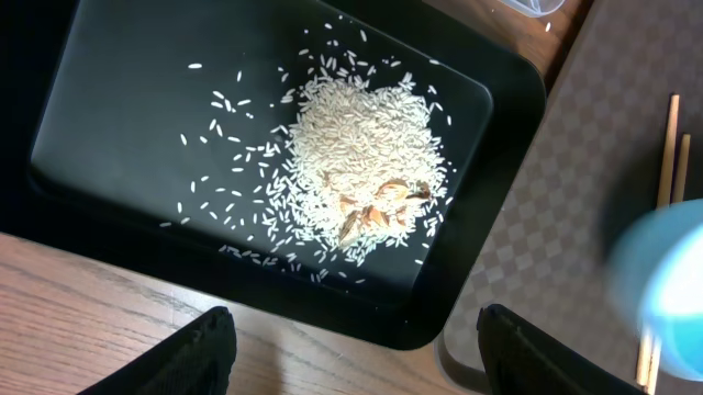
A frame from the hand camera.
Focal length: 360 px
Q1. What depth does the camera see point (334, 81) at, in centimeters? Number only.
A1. 21.9

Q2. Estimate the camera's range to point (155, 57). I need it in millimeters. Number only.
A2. 200

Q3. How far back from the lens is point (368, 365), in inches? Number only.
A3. 10.4

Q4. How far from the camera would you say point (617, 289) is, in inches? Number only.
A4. 11.3

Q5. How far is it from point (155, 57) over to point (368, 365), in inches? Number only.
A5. 9.7

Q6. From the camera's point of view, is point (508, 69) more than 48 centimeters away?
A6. no

